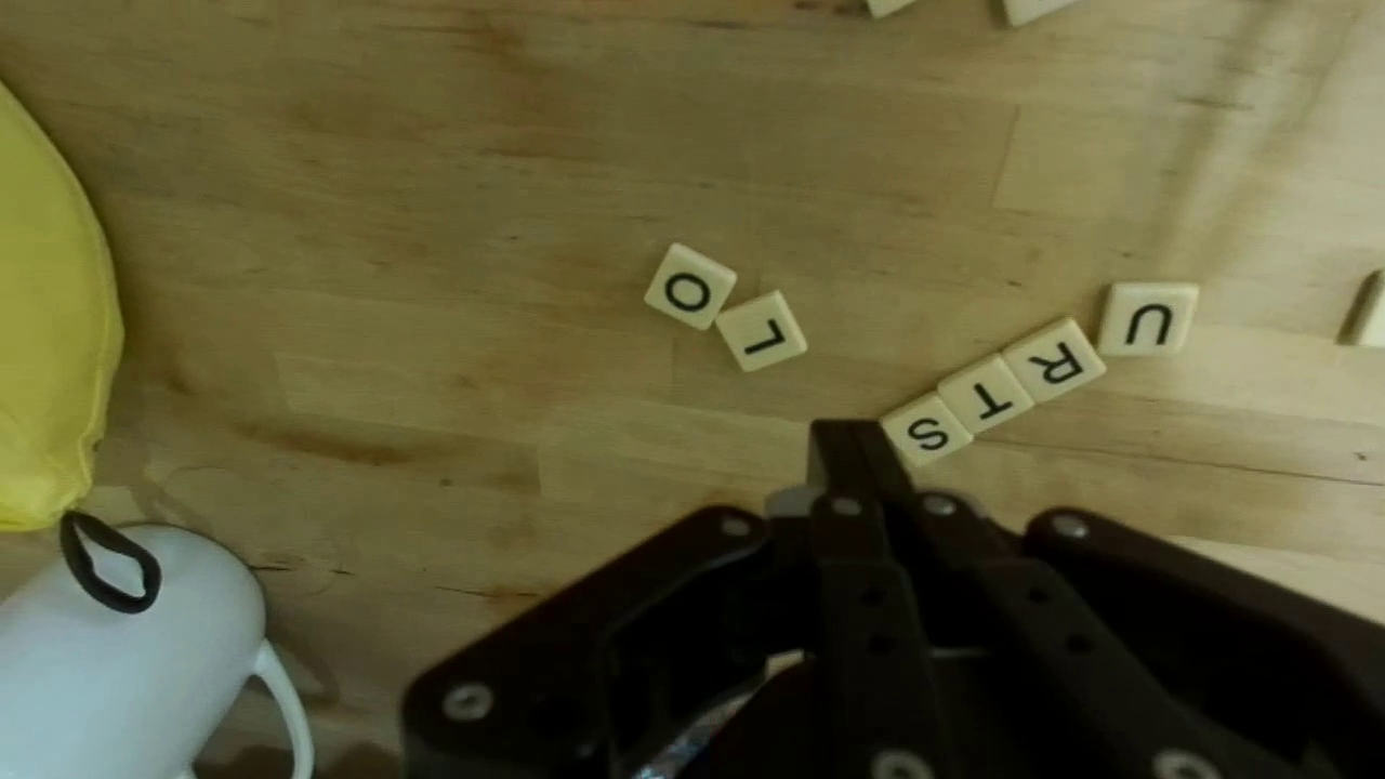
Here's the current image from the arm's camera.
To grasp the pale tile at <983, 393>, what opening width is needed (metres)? 0.018
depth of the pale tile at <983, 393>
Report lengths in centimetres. 20.8
